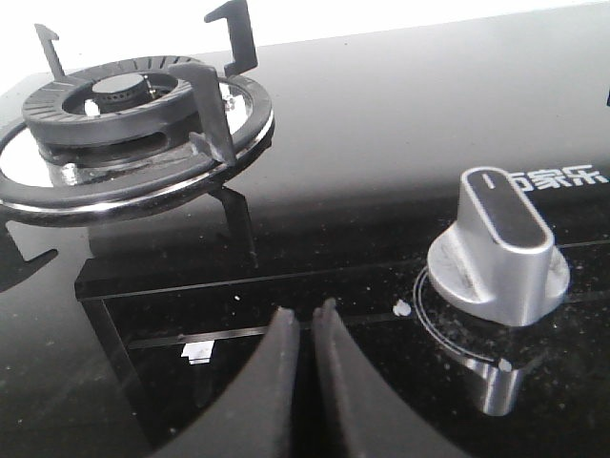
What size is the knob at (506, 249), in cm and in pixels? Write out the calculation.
Real size: about 3.9 cm
Edge pixels: (477, 315), (528, 200)
Size in pixels = sqrt((528 - 477)^2 + (315 - 200)^2) = 126 px
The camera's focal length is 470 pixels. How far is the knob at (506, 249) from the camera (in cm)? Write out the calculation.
Depth = focal length * real size / size in pixels = 470 * 3.9 / 126 = 14.5 cm
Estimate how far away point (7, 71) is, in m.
0.542
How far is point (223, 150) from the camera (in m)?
0.247
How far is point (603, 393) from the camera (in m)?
0.130
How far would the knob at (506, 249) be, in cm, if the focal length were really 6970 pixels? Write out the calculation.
Depth = focal length * real size / size in pixels = 6970 * 3.9 / 126 = 215.7 cm
